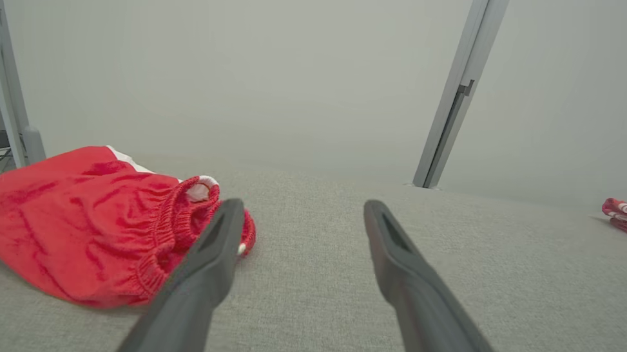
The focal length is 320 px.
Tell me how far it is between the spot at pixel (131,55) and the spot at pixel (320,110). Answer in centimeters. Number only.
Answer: 43.1
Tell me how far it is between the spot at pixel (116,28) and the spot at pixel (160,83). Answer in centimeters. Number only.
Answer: 13.5
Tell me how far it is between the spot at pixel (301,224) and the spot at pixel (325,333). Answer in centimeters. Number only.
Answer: 13.0
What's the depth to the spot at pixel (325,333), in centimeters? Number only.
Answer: 22.0
